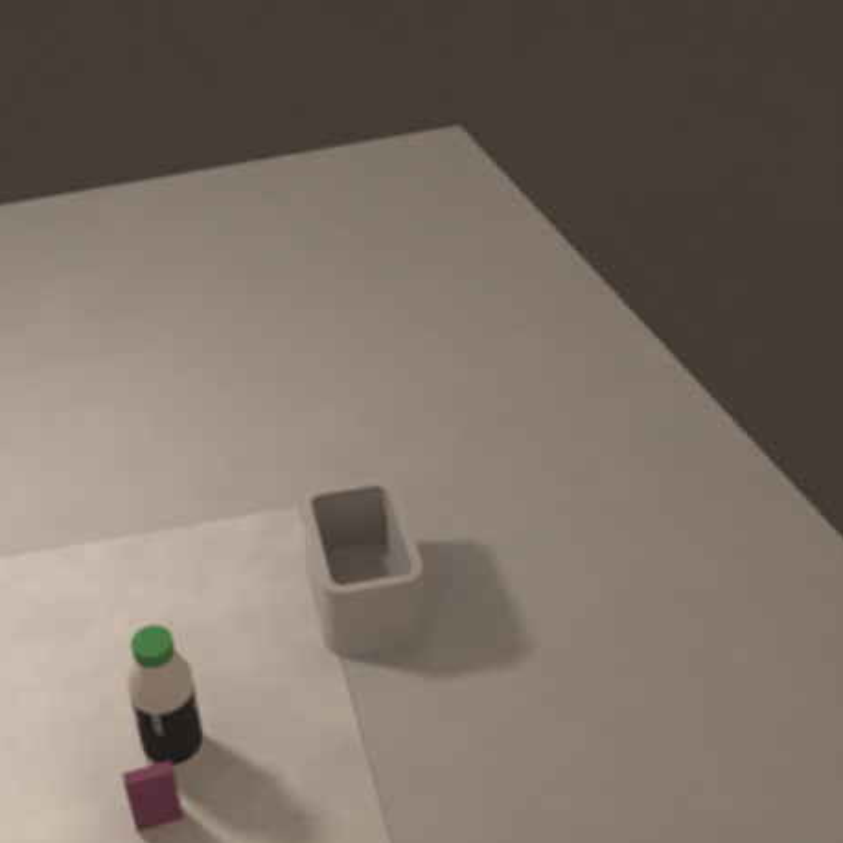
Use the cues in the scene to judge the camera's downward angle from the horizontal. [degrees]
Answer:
40
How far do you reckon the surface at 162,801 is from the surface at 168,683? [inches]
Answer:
4
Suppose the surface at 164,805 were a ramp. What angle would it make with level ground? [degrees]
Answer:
90
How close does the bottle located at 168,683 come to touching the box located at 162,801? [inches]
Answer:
1
